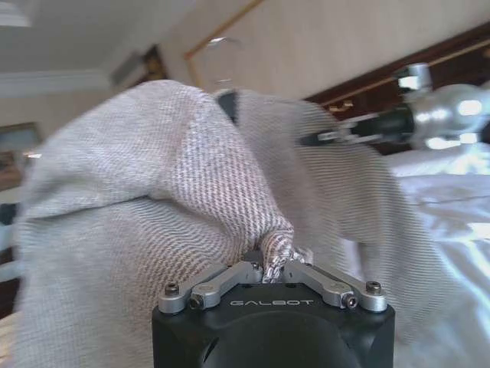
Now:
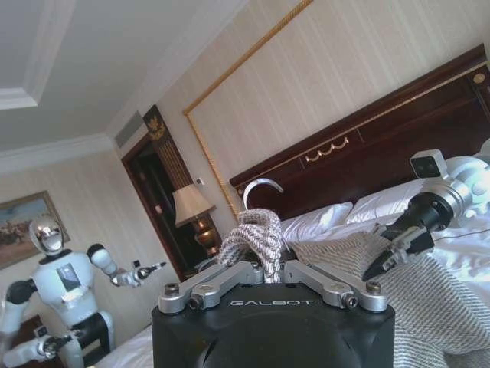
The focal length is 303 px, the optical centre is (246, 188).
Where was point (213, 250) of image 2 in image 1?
hidden
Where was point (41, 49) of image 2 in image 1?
out of view
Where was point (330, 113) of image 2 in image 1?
[336, 74]
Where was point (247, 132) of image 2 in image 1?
[249, 84]
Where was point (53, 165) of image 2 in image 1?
[43, 96]
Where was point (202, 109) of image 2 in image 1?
[205, 54]
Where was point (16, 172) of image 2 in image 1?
[4, 98]
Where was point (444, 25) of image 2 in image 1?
out of view
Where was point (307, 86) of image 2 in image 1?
[317, 41]
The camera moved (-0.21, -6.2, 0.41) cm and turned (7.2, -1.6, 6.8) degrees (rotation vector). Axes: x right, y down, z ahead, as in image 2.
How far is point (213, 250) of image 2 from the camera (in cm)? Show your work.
Match in image 1: hidden, so can't triangulate
Estimated depth ≈ 294.4 cm
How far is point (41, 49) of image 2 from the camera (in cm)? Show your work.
Match in image 1: out of view, so can't triangulate
Estimated depth ≈ 214.3 cm
